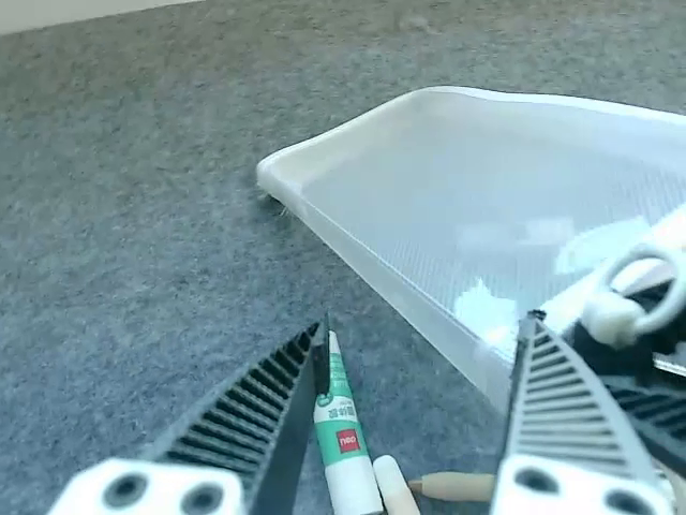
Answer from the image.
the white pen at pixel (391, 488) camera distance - 194 millimetres
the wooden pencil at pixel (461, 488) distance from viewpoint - 195 millimetres
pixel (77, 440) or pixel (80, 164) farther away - pixel (80, 164)
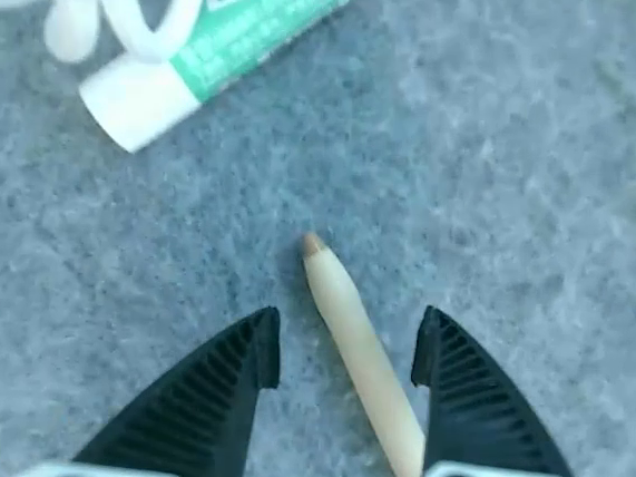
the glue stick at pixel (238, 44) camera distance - 113 millimetres
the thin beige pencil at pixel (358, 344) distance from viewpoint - 127 millimetres
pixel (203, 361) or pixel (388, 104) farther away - pixel (388, 104)
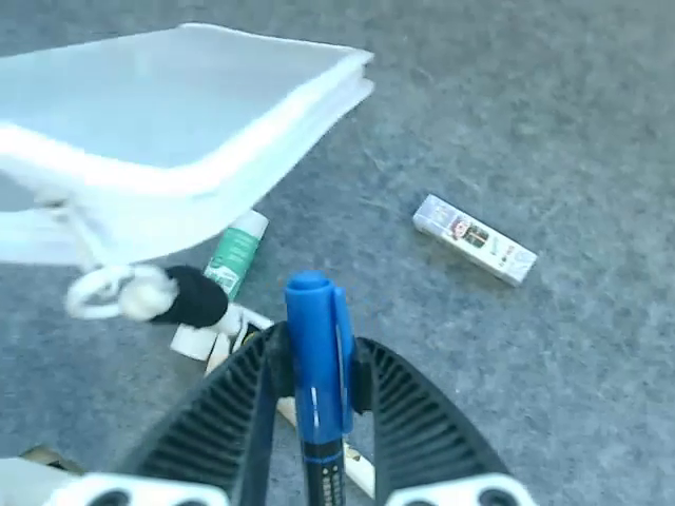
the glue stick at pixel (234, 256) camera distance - 240 millimetres
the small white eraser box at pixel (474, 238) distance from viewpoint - 224 millimetres
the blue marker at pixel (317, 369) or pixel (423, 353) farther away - pixel (423, 353)
